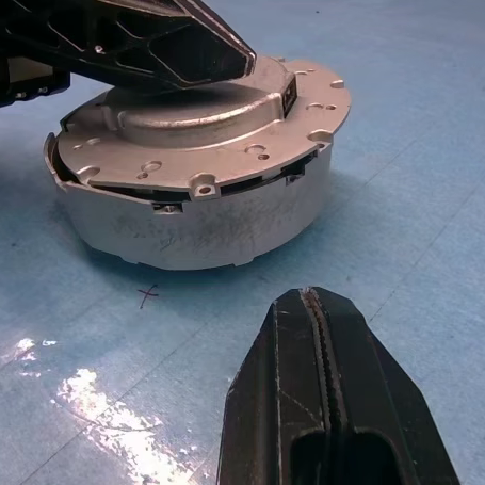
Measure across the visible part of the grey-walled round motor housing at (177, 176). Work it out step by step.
Physical span ≈ 7.9 cm
Edge pixels: (62, 201), (331, 143)
Apparent span = √((331 - 62)² + (201 - 143)²) = 275 px
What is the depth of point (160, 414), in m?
0.105
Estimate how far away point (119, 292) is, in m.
0.135
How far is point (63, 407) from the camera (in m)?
0.107
